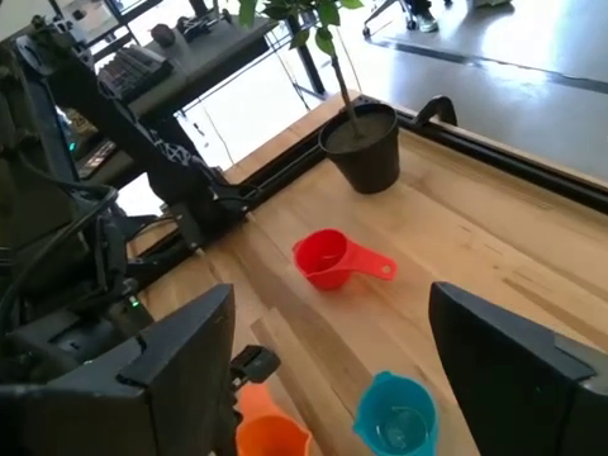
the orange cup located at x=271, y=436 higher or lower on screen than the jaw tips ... lower
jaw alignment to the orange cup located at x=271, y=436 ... 36 mm to the left, 275 mm down
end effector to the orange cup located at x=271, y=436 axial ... 207 mm
